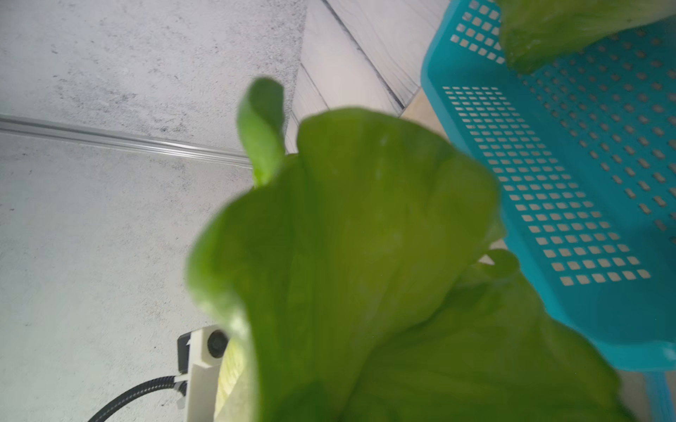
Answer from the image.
1. Estimate the distance from the camera to the surface at column 56, row 281. A rough figure will do. Reply in plain English.
Estimated at 50 cm.
2. Is the surface at column 226, row 48 or the surface at column 538, row 129 the nearer one? Reply in plain English.
The nearer one is the surface at column 538, row 129.
3. I want to know how far the surface at column 82, row 319 is from the camera. A rough figure will do. Reply in plain English.
About 49 cm from the camera.
4. Camera distance of the surface at column 154, row 363? A rough figure will do. Reply in plain English.
I'd estimate 51 cm.
5. How far is the surface at column 365, row 17 from me, looking through this camera? A rough figure will do. Reply in plain English.
The surface at column 365, row 17 sits about 42 cm away.
6. Please determine how far apart the surface at column 56, row 281 and the surface at column 550, row 147 are. A rough figure will do. Reply in plain English.
I get 87 cm.
7. The surface at column 550, row 147 is how far from the camera? A rough figure will do. Reply in plain English.
24 cm, roughly.
